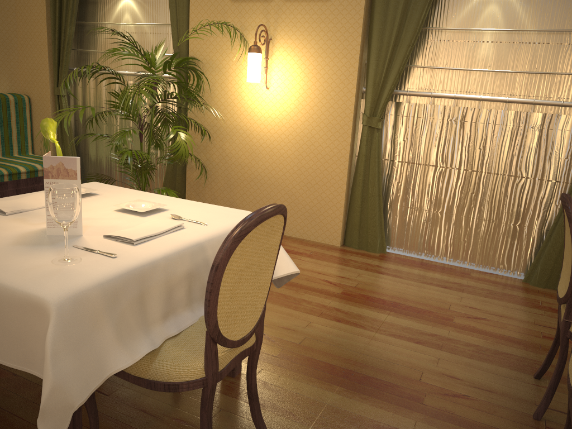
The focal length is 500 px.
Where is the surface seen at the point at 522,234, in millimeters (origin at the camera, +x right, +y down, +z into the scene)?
(1819, 152, 3808)

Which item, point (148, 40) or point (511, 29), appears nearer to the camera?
point (511, 29)

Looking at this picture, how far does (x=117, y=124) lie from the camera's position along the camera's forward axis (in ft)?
17.7

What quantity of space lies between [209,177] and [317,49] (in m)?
1.57

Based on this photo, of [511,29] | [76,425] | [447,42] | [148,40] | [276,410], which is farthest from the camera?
[148,40]

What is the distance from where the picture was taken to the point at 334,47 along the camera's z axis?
3985mm

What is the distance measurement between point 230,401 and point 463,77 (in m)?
3.00

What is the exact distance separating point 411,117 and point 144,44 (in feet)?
9.36

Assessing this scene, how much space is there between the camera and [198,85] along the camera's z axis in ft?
13.1

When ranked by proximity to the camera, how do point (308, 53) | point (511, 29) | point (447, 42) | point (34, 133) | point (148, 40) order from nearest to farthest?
point (511, 29), point (447, 42), point (308, 53), point (148, 40), point (34, 133)

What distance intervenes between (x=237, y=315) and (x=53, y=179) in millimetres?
765

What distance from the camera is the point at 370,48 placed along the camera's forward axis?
154 inches

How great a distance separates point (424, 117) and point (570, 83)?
1.02m

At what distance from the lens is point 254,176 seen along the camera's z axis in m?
4.54

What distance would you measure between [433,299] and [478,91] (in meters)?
1.66

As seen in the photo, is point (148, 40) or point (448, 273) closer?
point (448, 273)

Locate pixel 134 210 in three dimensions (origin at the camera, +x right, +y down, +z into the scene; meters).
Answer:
(-0.61, -0.02, 2.01)

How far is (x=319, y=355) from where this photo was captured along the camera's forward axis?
2513mm

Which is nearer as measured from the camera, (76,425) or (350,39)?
(76,425)

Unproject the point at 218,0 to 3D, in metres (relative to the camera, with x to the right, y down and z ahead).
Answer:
(-0.60, -1.88, 4.36)

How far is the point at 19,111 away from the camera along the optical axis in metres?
5.50

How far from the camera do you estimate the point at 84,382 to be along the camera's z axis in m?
1.27

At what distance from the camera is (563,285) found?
214 centimetres
